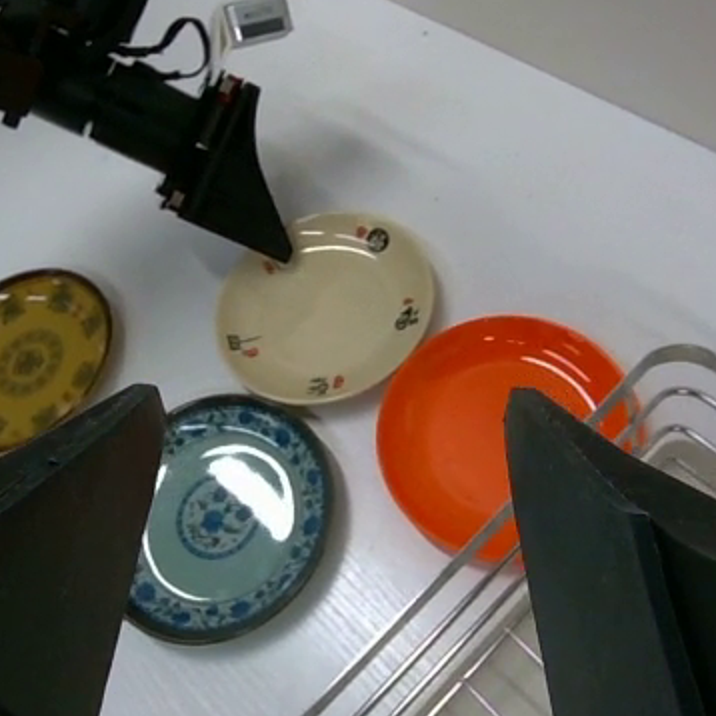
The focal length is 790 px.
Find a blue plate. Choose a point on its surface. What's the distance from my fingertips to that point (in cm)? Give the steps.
Where the fingertips would meet: at (330, 405), depth ≈ 14.9 cm
Blue plate: at (235, 535), depth ≈ 46.5 cm
Forward = object depth − fingertip depth = 46.5 − 14.9 = 31.6 cm
Right of the fingertips ≈ -6.9 cm
Down from the fingertips ≈ 11.8 cm
Distance = √(forward² + right² + down²) = √(31.6² + (-6.9)² + 11.8²) = 34.4 cm
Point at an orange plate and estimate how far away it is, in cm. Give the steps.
Location: (439, 439)
Edge pixels: (394, 496), (557, 325)
Apparent size = √((557 − 394)² + (496 − 325)²) = 236 px
Physical size ≈ 14.5 cm
Depth = focal length × physical size / apparent size = 790 × 14.5 / 236 = 48.5 cm
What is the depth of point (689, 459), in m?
0.433
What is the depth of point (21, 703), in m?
0.090
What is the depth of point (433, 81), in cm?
64.7
